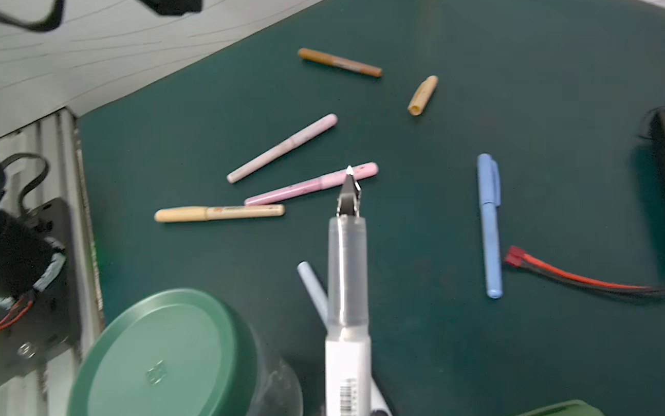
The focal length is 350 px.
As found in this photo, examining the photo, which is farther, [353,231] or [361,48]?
[361,48]

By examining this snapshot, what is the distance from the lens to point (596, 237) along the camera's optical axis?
0.27 m

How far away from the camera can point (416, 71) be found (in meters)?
0.45

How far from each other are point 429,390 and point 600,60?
1.322ft

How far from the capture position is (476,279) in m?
0.27

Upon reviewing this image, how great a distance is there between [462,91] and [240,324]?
0.36 metres

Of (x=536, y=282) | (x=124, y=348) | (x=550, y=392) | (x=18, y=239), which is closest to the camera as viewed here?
(x=124, y=348)

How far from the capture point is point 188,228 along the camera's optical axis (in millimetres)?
366

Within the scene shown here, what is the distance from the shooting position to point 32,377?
29.6cm

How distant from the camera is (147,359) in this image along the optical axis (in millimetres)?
165

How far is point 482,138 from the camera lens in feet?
1.18

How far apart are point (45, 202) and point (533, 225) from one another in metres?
0.52

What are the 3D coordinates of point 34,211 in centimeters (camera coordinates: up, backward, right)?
(-0.6, -41.5, -33.8)

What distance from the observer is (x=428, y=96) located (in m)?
0.42

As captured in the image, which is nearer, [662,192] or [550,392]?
[550,392]

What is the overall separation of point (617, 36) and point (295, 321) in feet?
1.59

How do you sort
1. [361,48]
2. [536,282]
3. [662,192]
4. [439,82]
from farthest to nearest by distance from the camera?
[361,48]
[439,82]
[662,192]
[536,282]

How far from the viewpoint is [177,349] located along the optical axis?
16.4 cm

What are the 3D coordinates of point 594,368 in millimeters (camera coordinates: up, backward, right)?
(-99, -212, 172)

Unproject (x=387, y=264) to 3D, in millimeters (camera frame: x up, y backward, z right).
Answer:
(-46, -292, 48)

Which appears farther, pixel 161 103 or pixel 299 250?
pixel 161 103

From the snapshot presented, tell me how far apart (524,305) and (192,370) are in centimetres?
22.5

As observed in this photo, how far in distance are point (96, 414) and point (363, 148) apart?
1.009 ft
